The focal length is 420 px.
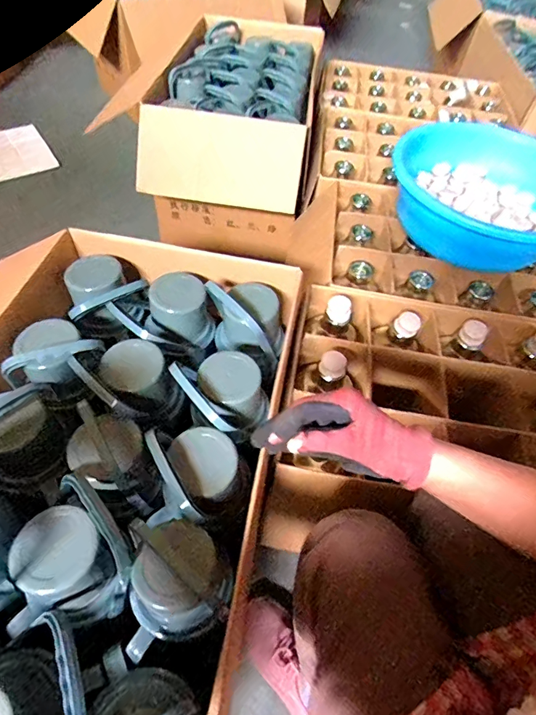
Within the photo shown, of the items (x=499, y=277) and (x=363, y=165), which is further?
(x=363, y=165)

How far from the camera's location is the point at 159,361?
60.2 cm

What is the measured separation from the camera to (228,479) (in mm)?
513

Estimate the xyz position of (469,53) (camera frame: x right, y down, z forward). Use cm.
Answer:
(73.5, -110.8, 154.0)

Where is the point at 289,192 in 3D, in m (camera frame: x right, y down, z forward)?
(0.052, -0.403, 1.034)

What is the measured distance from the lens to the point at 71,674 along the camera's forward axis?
389 mm

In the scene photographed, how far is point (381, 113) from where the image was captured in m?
1.194

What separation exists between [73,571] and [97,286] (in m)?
0.423

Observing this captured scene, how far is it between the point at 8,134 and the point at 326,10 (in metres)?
1.404

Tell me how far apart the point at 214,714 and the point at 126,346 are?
1.401ft

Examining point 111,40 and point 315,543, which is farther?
point 111,40

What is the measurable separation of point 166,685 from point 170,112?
103.8cm

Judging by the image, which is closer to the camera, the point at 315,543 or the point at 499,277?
the point at 315,543

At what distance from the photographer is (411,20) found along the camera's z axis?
7.059ft

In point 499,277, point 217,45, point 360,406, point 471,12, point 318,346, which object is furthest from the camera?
point 471,12

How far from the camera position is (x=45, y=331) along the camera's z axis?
0.602 m

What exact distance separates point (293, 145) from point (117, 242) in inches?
19.03

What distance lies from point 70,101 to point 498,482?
198.7 centimetres

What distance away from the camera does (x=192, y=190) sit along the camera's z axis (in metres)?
1.074

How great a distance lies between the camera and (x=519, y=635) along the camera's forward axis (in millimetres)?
389

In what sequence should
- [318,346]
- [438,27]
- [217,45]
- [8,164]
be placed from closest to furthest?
[318,346]
[217,45]
[8,164]
[438,27]

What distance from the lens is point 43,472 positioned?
58.3cm

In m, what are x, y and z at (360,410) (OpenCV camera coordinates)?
(0.079, 0.045, 0.361)
